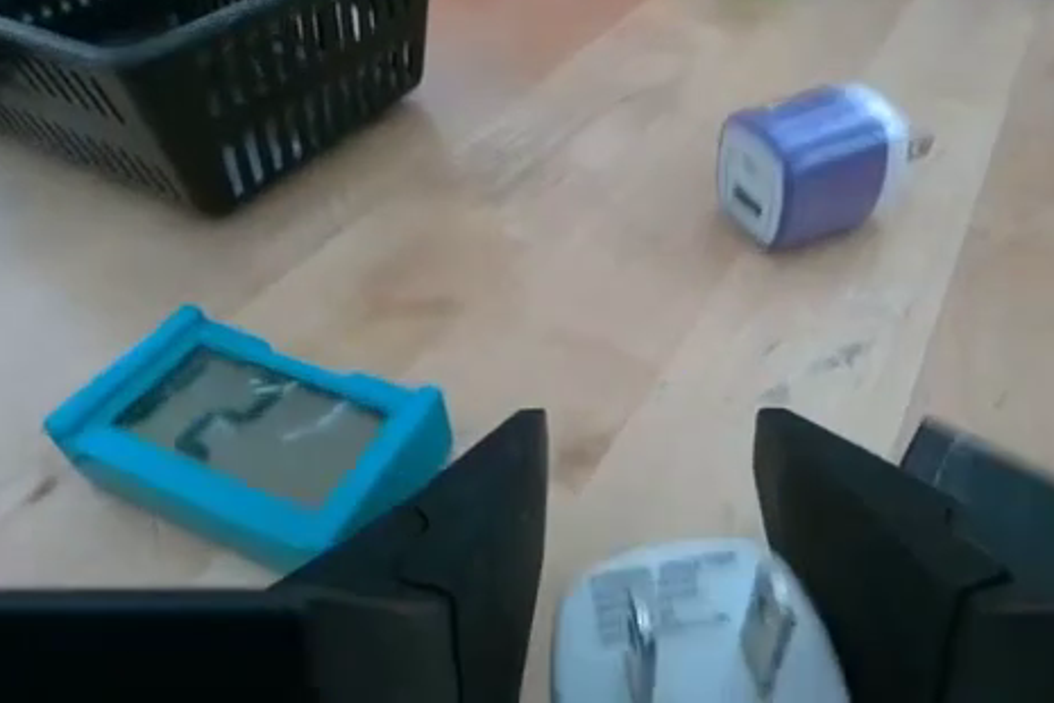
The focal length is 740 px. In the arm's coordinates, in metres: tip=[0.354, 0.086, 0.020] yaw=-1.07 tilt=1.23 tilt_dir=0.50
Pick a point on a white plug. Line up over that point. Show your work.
White plug: pixel (692, 627)
Where the gripper would land: (638, 529)
Gap right in the picture ≈ 0.002 m
Gap up in the picture ≈ -0.035 m
Picture right, in the arm's axes = (cos(yaw), sin(yaw)) = (cos(-1.07), sin(-1.07)) = (0.480, -0.877)
Picture up, in the arm's axes = (-sin(yaw), cos(yaw)) = (0.877, 0.480)
Move = gap right × picture right + gap up × picture up = 0.002 × (0.480, -0.877) + (-0.035) × (0.877, 0.480) = (-0.030, -0.019) m
Goal = tip + move = (0.354, 0.086) + (-0.030, -0.019) = (0.324, 0.067) m
Length of the move = √((-0.030)² + (-0.019)²) = 0.036 m
Lined up before moving (within 0.02 m)? 0.036 ≥ 0.02, so no
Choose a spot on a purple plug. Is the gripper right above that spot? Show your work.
Purple plug: pixel (812, 166)
Where the gripper would land: (638, 529)
Gap right in the picture ≈ 0.042 m
Gap up in the picture ≈ 0.073 m
Picture right, in the arm's axes = (cos(yaw), sin(yaw)) = (cos(-1.07), sin(-1.07)) = (0.480, -0.877)
Picture up, in the arm's axes = (-sin(yaw), cos(yaw)) = (0.877, 0.480)
Move = gap right × picture right + gap up × picture up = 0.042 × (0.480, -0.877) + 0.073 × (0.877, 0.480) = (0.084, -0.002) m
Goal = tip + move = (0.354, 0.086) + (0.084, -0.002) = (0.438, 0.084) m
Length of the move = √(0.084² + (-0.002)²) = 0.084 m
Lined up (within 0.02 m)? 0.084 ≥ 0.02, so no
